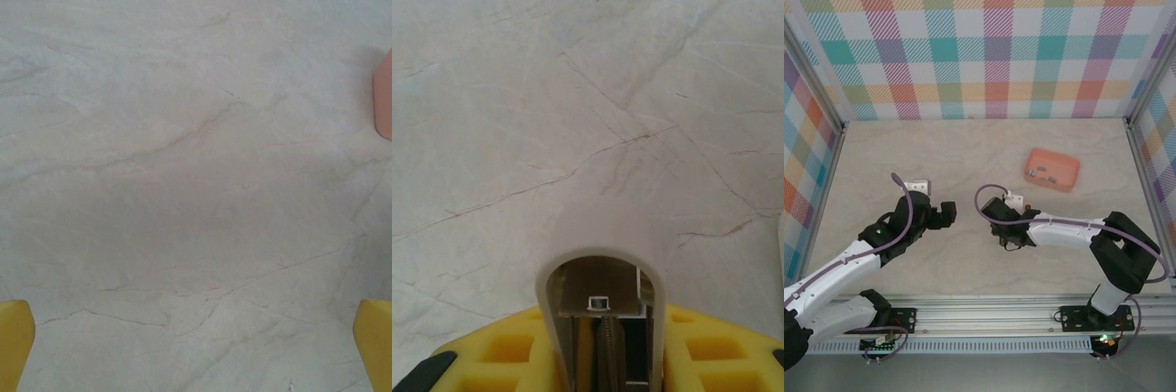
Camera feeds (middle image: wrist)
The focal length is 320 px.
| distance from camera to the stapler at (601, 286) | 6.1 centimetres |
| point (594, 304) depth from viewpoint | 6.1 centimetres |
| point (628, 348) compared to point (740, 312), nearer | Point (628, 348) |
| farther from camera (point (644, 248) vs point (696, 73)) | Point (696, 73) |
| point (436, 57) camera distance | 17.0 centimetres |
